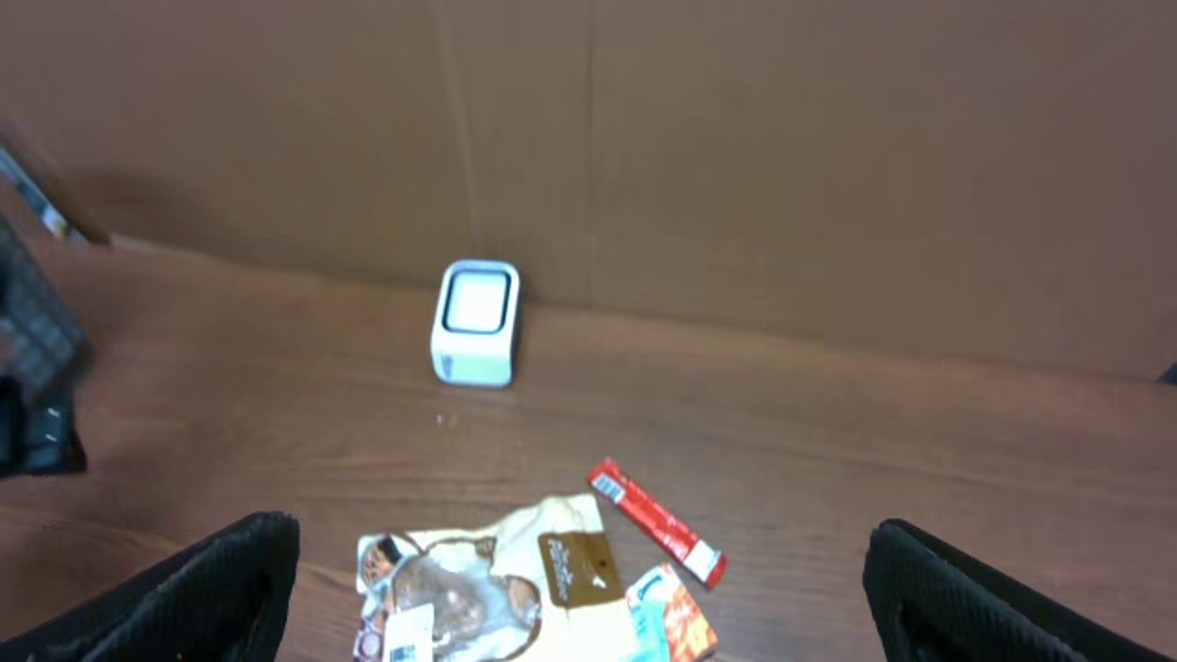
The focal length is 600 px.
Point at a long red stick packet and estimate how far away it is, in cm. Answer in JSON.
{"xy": [668, 530], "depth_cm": 56.4}
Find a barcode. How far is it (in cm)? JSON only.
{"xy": [607, 486], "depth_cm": 60.1}
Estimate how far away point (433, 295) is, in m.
0.808
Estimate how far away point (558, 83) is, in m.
0.581
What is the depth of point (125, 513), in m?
0.596
